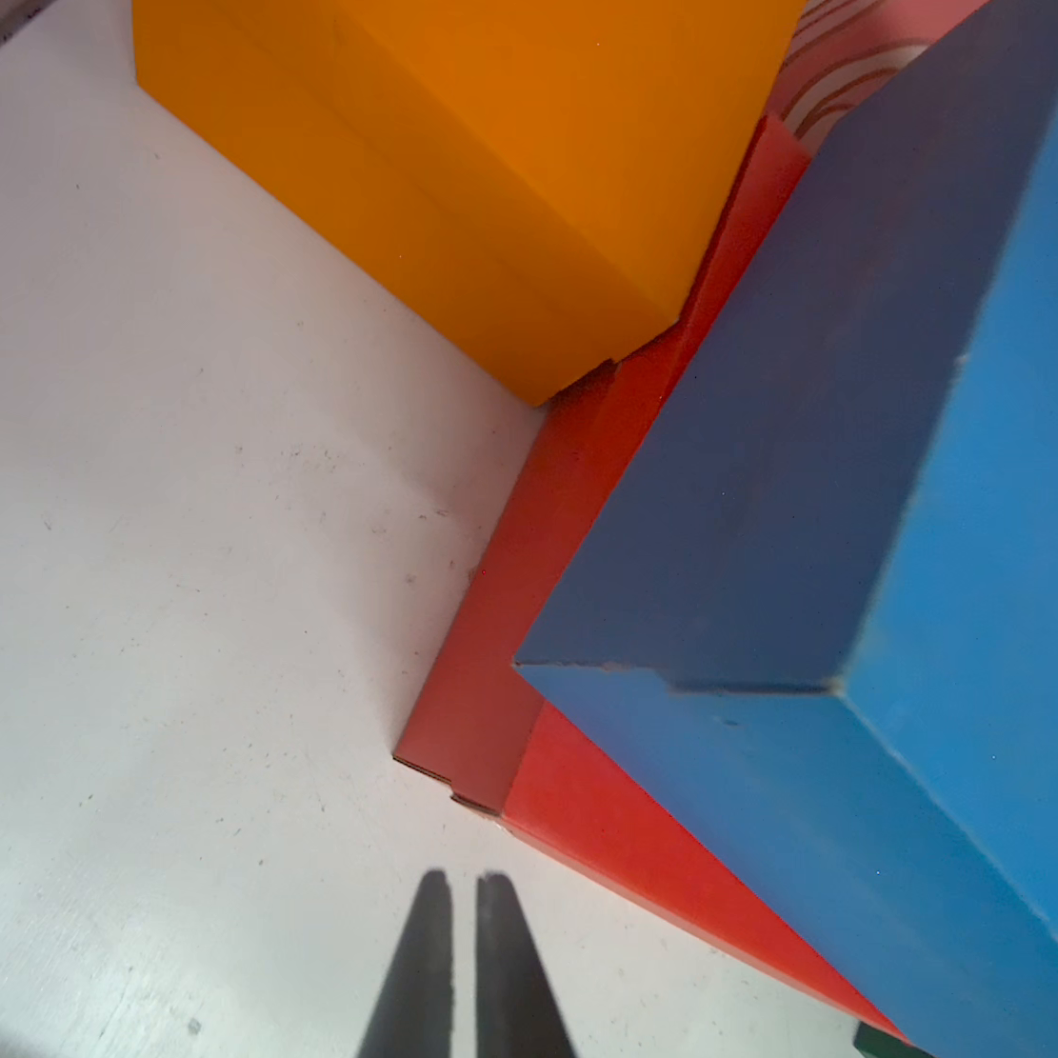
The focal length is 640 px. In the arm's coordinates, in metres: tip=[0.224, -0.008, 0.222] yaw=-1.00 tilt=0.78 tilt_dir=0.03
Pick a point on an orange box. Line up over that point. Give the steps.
Orange box: pixel (502, 137)
Spot straight below the gripper: (239, 752)
Gap right in the picture ≈ 0.065 m
Gap up in the picture ≈ 0.217 m
Picture right, in the arm's axes = (cos(yaw), sin(yaw)) = (cos(-1.00), sin(-1.00)) = (0.540, -0.841)
Picture up, in the arm's axes = (-sin(yaw), cos(yaw)) = (0.841, 0.540)
Move = gap right × picture right + gap up × picture up = 0.065 × (0.540, -0.841) + 0.217 × (0.841, 0.540) = (0.218, 0.063) m
New position = tip + move = (0.224, -0.008) + (0.218, 0.063) = (0.442, 0.055) m
Distance to move = √(0.218² + 0.063²) = 0.227 m
Already lined up (within 0.02 m)? 0.227 ≥ 0.02, so no
